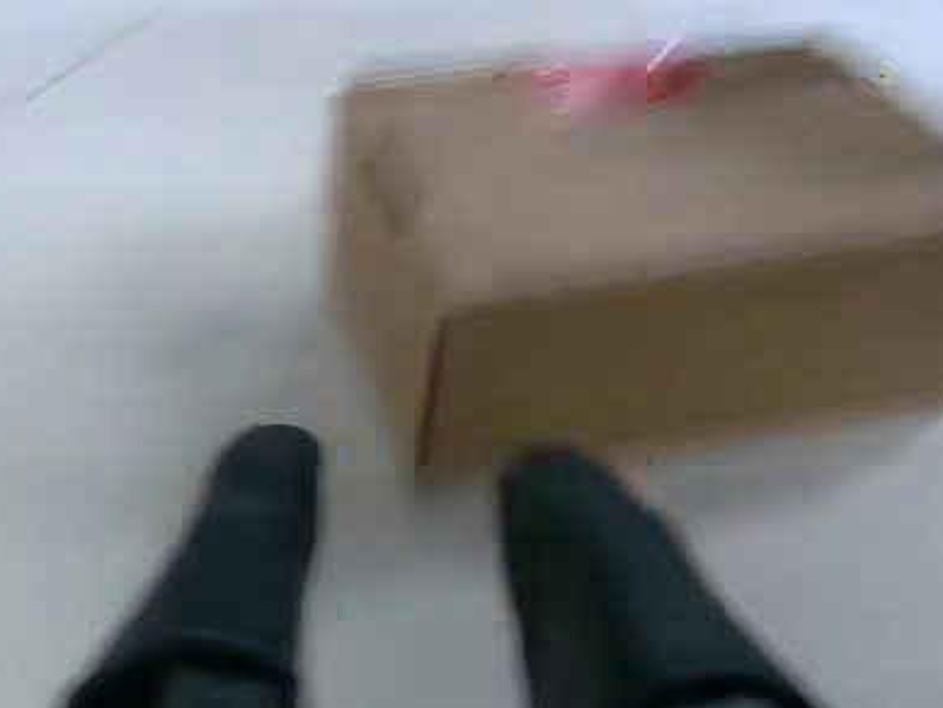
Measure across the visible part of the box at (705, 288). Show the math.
True span ~ 8.9 cm
Edges: (688, 91), (718, 438)
Apparent span = sqrt((718 - 688)**2 + (438 - 91)**2) = 348 px
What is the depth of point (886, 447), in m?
0.24
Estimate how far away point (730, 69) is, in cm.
25.3
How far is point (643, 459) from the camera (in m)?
0.23
